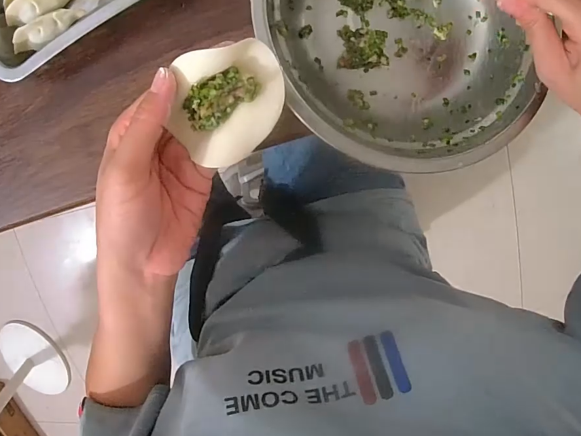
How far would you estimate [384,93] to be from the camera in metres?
0.312

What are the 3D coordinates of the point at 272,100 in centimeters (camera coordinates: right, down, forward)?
(-1.1, -6.3, 21.3)

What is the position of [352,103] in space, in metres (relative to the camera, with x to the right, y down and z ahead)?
(0.048, -0.090, 0.306)

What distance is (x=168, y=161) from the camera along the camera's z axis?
0.238 meters

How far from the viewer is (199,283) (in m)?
0.463

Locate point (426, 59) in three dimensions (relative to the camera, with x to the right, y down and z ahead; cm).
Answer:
(11.4, -13.2, 30.5)

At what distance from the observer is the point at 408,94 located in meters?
0.314

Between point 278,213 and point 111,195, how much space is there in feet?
0.998

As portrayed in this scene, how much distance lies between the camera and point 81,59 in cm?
29.5

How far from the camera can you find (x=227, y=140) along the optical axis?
215 mm

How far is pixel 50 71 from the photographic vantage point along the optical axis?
296mm

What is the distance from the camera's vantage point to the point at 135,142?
7.48 inches

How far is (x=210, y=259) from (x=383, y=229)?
0.705 feet

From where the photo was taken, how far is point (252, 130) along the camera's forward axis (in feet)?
0.704
